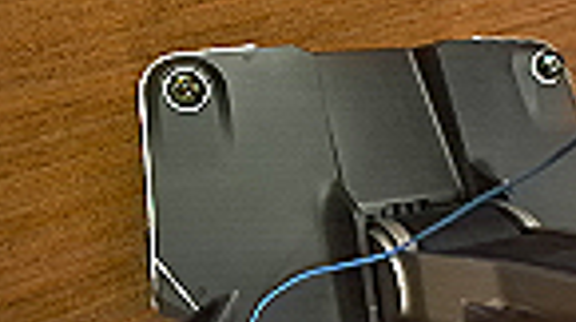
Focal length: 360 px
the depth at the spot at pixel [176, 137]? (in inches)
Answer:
about 16.9 inches
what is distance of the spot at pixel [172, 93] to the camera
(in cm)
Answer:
about 43.2 centimeters
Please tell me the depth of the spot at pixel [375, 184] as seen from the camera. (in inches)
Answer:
about 19.2 inches
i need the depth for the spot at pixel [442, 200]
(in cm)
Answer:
about 50.1 centimeters
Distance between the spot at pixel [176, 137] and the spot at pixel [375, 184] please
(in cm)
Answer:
about 26.4 centimeters
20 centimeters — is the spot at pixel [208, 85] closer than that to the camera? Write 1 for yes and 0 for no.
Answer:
0
